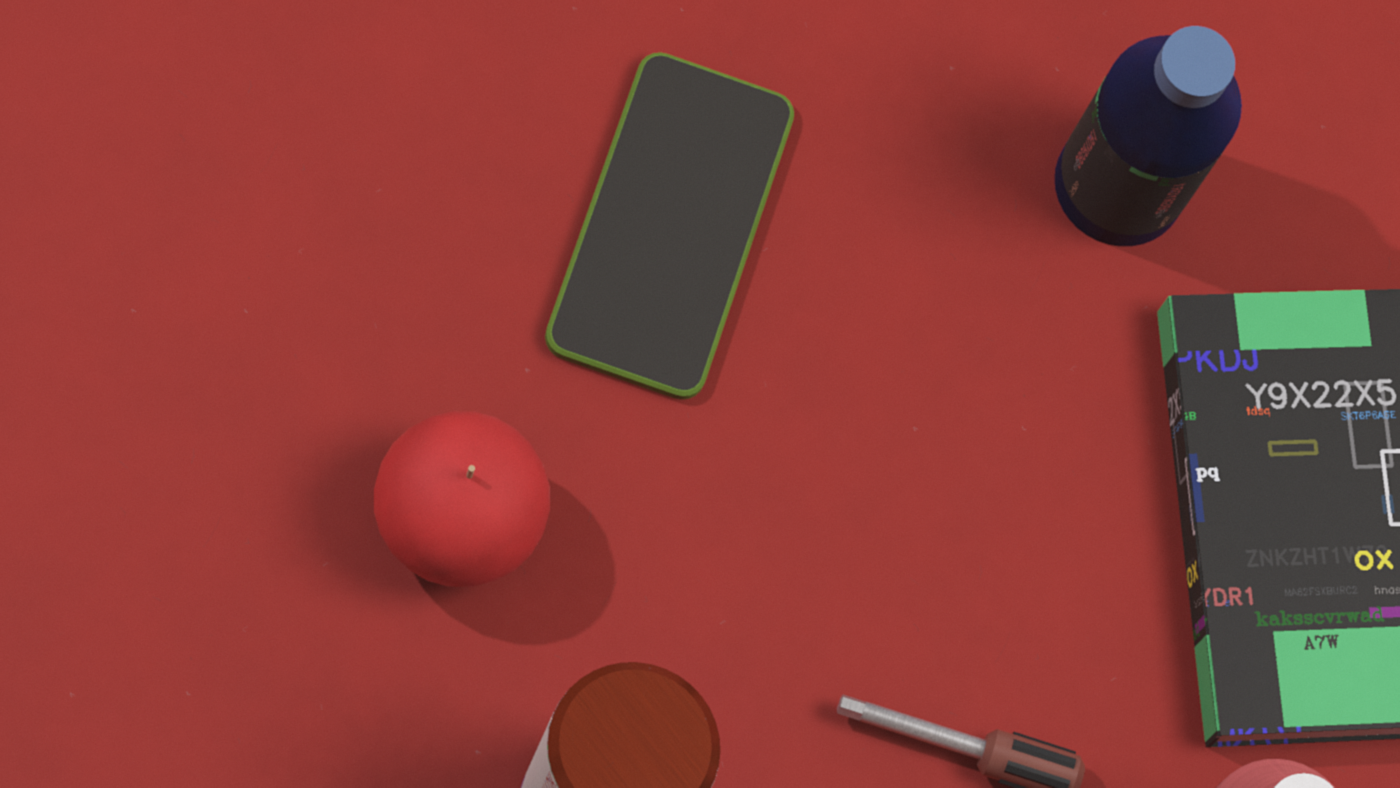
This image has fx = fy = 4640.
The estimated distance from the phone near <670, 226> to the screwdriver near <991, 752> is 26 centimeters.
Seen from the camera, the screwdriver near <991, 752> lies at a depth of 187 centimeters.
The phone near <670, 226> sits 194 centimeters from the camera.
